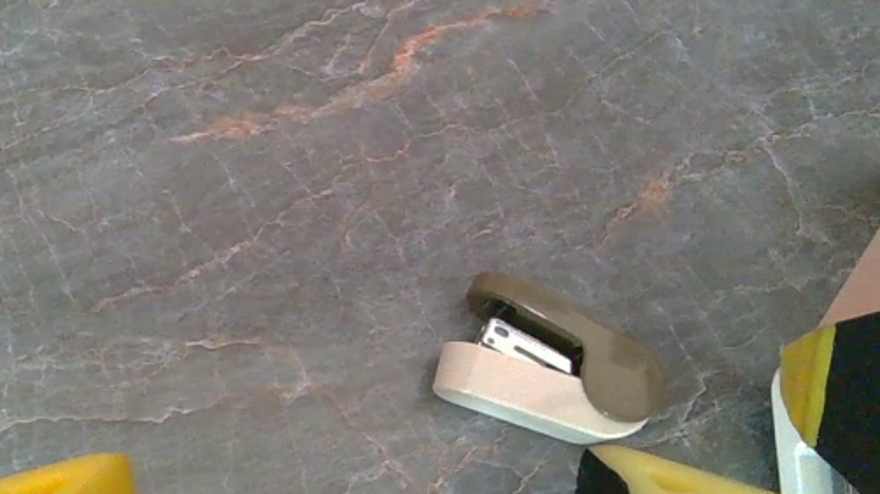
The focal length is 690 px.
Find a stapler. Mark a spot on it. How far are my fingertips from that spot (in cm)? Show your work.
Where the fingertips would meet: pixel (354, 486), depth ≈ 9.4 cm
Stapler: pixel (542, 368), depth ≈ 21.2 cm
Forward = object depth - fingertip depth = 21.2 - 9.4 = 11.8 cm
Right of the fingertips ≈ 5.9 cm
Down from the fingertips ≈ 0.8 cm
Total distance = √(forward² + right² + down²) = √(11.8² + 5.9² + 0.8²) = 13.2 cm
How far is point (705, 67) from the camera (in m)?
0.30
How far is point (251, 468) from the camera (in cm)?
21.3
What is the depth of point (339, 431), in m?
0.22
